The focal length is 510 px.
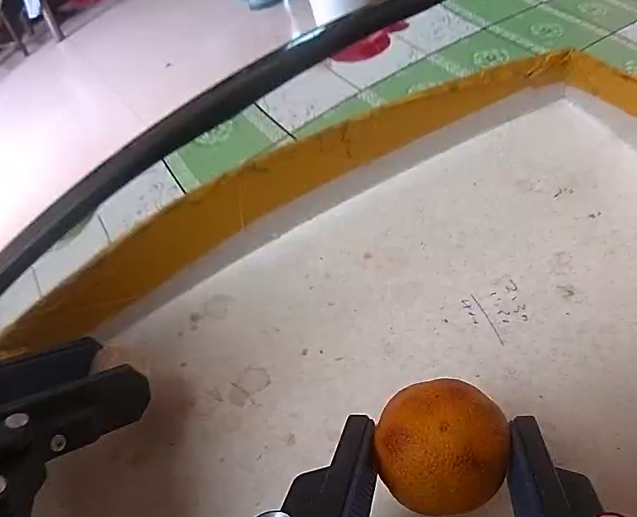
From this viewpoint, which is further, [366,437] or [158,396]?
[158,396]

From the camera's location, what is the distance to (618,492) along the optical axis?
0.388 feet

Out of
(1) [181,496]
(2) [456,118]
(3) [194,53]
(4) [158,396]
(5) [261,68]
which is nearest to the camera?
(1) [181,496]

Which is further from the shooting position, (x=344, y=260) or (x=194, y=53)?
(x=194, y=53)

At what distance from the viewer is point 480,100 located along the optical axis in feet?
0.672

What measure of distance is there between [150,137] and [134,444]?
0.174 m

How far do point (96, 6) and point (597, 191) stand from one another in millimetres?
3924

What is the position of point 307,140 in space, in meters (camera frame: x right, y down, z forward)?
(-0.005, -0.044, 0.189)

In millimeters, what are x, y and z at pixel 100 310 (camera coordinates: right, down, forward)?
(-90, 19, 194)

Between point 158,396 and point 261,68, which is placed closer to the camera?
point 158,396

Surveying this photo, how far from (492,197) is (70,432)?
17.4 cm

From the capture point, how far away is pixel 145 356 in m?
0.194

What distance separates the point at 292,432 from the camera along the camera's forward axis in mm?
161

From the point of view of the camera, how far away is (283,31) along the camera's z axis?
1963mm

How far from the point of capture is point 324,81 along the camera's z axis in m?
0.278

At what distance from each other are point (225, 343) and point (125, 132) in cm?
185.4

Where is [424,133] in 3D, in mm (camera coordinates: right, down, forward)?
(43, -53, 206)

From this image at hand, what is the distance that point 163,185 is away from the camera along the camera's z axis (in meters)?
0.259

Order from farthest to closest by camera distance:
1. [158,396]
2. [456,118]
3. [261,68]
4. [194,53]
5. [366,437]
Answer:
[194,53] > [261,68] > [456,118] > [158,396] > [366,437]

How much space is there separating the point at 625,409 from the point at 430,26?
0.254 m

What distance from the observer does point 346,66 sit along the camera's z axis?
28.3 cm

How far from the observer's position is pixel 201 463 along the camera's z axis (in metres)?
0.162

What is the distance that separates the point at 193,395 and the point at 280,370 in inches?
1.38
